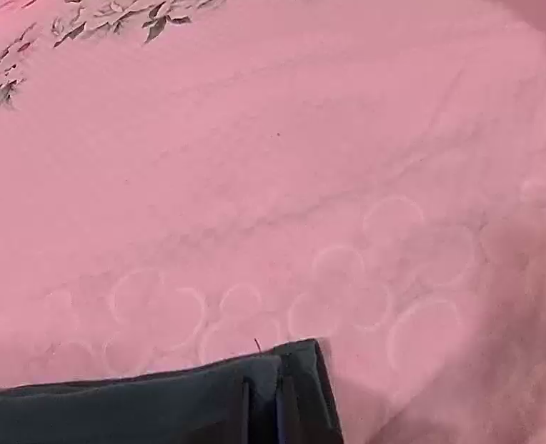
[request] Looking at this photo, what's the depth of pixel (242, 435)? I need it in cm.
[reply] Pixel (242, 435) sits about 8.7 centimetres away.
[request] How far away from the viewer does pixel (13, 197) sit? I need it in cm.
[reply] Roughly 22.6 centimetres.
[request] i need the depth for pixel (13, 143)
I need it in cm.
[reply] About 26.6 centimetres.
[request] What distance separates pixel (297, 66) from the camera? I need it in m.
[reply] Approximately 0.235 metres.
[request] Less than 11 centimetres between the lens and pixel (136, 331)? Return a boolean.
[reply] false
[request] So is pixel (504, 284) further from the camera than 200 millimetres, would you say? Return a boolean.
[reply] false
